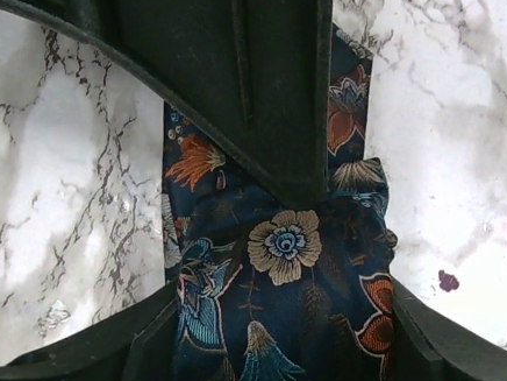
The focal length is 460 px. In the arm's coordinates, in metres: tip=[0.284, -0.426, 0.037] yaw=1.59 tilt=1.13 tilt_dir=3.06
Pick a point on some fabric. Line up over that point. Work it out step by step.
Fabric: at (283, 353)
Going straight down, the gripper lands at: (291, 282)
Error right in the image ≈ -0.007 m
Error up in the image ≈ -0.022 m
Image right, in the arm's axes = (cos(yaw), sin(yaw)) = (cos(1.59), sin(1.59)) = (-0.019, 1.000)
Image up, in the arm's axes = (-sin(yaw), cos(yaw)) = (-1.000, -0.019)
Move = error right × image right + error up × image up = -0.007 × (-0.019, 1.000) + (-0.022) × (-1.000, -0.019) = (0.022, -0.007) m
New position = tip + move = (0.284, -0.426) + (0.022, -0.007) = (0.306, -0.433) m
Length of the move = √(0.022² + (-0.007)²) = 0.023 m
Already lined up (within 0.02 m)? 0.023 ≥ 0.02, so no
